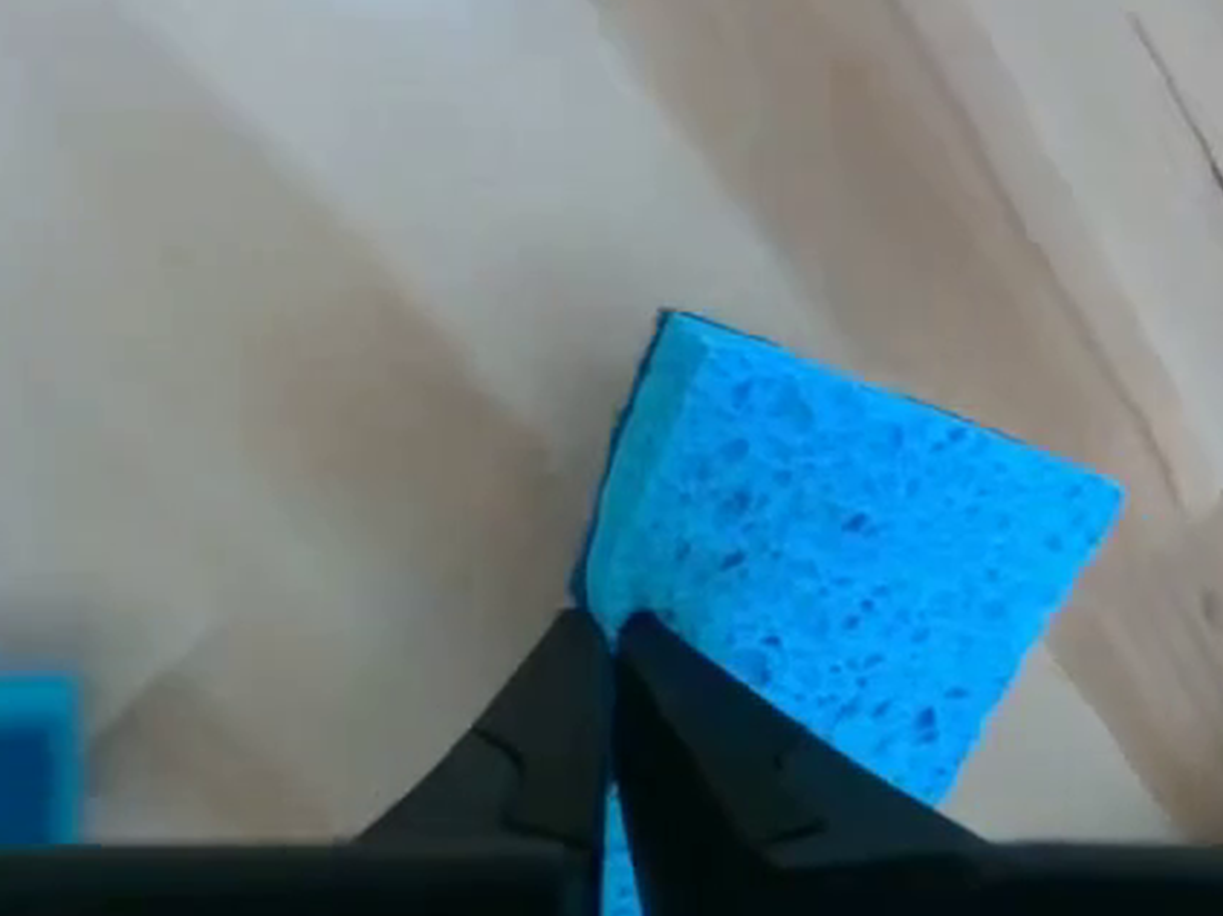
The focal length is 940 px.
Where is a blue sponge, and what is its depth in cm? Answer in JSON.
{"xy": [854, 541], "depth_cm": 10.6}
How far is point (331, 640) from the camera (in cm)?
13.9
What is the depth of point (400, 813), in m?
0.063
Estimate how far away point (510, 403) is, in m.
0.132
